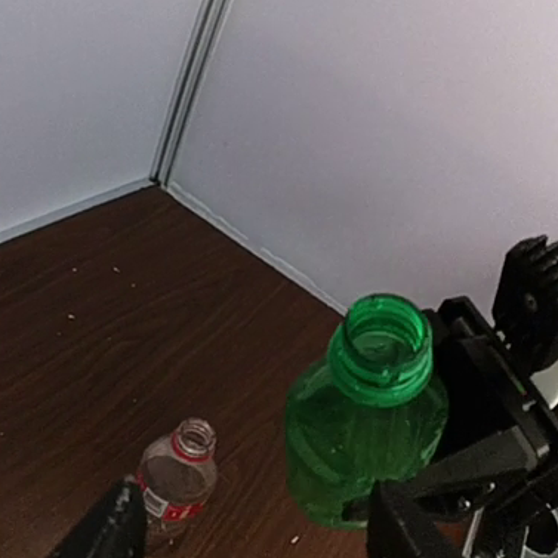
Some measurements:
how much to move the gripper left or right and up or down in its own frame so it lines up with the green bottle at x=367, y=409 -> Right 36 mm and down 23 mm
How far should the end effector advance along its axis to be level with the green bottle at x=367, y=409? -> 53 mm
